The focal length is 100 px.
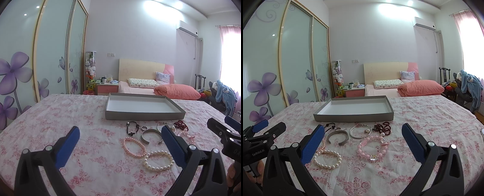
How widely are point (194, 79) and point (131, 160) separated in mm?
3481

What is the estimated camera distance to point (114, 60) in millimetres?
2248

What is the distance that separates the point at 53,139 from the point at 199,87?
3.11 meters

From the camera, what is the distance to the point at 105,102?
478mm

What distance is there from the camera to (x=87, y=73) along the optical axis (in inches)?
82.92

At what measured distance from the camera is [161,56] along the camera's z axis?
7.459 feet

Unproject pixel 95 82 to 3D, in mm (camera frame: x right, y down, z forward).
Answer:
(-540, -327, 2062)

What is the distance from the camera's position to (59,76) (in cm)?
123.5

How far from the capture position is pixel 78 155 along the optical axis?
184mm

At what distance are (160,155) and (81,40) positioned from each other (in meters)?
2.40

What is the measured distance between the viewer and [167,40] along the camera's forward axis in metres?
2.12

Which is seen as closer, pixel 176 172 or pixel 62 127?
pixel 176 172

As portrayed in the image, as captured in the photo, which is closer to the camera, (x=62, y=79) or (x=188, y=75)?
(x=62, y=79)

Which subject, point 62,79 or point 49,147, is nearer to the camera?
point 49,147

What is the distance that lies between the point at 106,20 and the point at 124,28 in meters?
0.52

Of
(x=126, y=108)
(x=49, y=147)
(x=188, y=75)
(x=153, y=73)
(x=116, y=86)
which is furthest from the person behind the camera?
(x=188, y=75)

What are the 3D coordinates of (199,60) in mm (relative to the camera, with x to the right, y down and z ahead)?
(2617, -1246, 2321)

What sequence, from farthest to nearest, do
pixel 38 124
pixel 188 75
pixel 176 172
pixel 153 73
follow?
pixel 188 75, pixel 153 73, pixel 38 124, pixel 176 172

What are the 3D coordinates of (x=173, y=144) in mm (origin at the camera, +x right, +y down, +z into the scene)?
(50, 43, 75)

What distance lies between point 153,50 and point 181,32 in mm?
1210

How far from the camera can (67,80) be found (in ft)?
4.81

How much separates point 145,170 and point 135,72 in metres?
2.29

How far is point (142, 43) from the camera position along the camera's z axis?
7.007 ft
